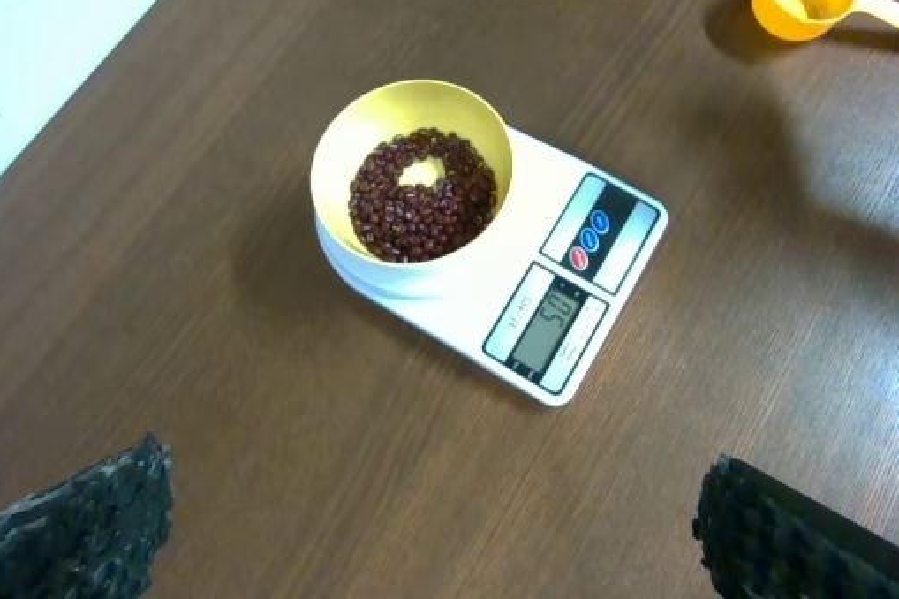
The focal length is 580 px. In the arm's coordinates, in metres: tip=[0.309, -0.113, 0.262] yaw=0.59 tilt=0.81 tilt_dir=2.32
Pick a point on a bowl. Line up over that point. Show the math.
Bowl: pixel (336, 228)
Spot straight below the gripper: (511, 487)
Error right in the picture: about -0.096 m
Error up in the picture: about 0.144 m
Picture right, in the arm's axes = (cos(yaw), sin(yaw)) = (cos(0.59), sin(0.59)) = (0.831, 0.556)
Picture up, in the arm's axes = (-sin(yaw), cos(yaw)) = (-0.556, 0.831)
Move = error right * picture right + error up * picture up = -0.096 * (0.831, 0.556) + 0.144 * (-0.556, 0.831) = (-0.160, 0.066) m
Target = tip + move = (0.309, -0.113) + (-0.160, 0.066) = (0.149, -0.047) m
Length of the move = sqrt((-0.160)^2 + 0.066^2) = 0.173 m
Lined up to begin with (within 0.02 m)? 0.173 >= 0.02, so no
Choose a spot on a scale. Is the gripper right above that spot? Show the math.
Scale: pixel (573, 299)
Spot straight below the gripper: (511, 487)
Error right in the picture: about 0.043 m
Error up in the picture: about 0.112 m
Picture right, in the arm's axes = (cos(yaw), sin(yaw)) = (cos(0.59), sin(0.59)) = (0.831, 0.556)
Picture up, in the arm's axes = (-sin(yaw), cos(yaw)) = (-0.556, 0.831)
Move = error right * picture right + error up * picture up = 0.043 * (0.831, 0.556) + 0.112 * (-0.556, 0.831) = (-0.027, 0.117) m
Target = tip + move = (0.309, -0.113) + (-0.027, 0.117) = (0.282, 0.004) m
Length of the move = sqrt((-0.027)^2 + 0.117^2) = 0.120 m
Lined up (within 0.02 m)? 0.120 >= 0.02, so no
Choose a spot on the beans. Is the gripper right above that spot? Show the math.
Beans: pixel (407, 202)
Spot straight below the gripper: (511, 487)
Error right in the picture: about -0.059 m
Error up in the picture: about 0.169 m
Picture right, in the arm's axes = (cos(yaw), sin(yaw)) = (cos(0.59), sin(0.59)) = (0.831, 0.556)
Picture up, in the arm's axes = (-sin(yaw), cos(yaw)) = (-0.556, 0.831)
Move = error right * picture right + error up * picture up = -0.059 * (0.831, 0.556) + 0.169 * (-0.556, 0.831) = (-0.143, 0.108) m
Target = tip + move = (0.309, -0.113) + (-0.143, 0.108) = (0.166, -0.005) m
Length of the move = sqrt((-0.143)^2 + 0.108^2) = 0.179 m
Lined up (within 0.02 m)? 0.179 >= 0.02, so no
